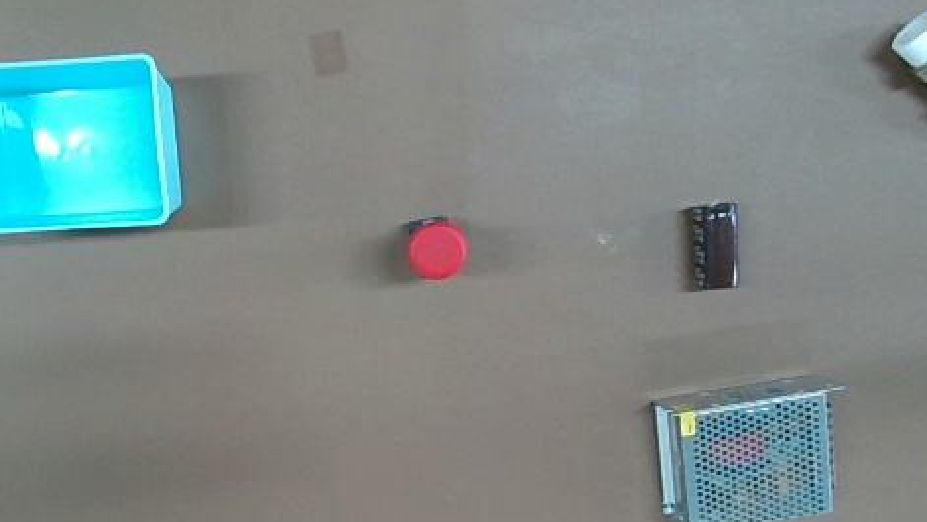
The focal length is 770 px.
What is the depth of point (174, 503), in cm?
61.4
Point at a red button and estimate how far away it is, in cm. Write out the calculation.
Location: (435, 245)
Endpoints: (408, 249), (467, 249)
Apparent size = 467 - 408 = 59 px
Physical size ≈ 3.9 cm
Depth = focal length · physical size / apparent size = 770 · 3.9 / 59 = 50.9 cm
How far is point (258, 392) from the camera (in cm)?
59.7
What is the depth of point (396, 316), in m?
0.59
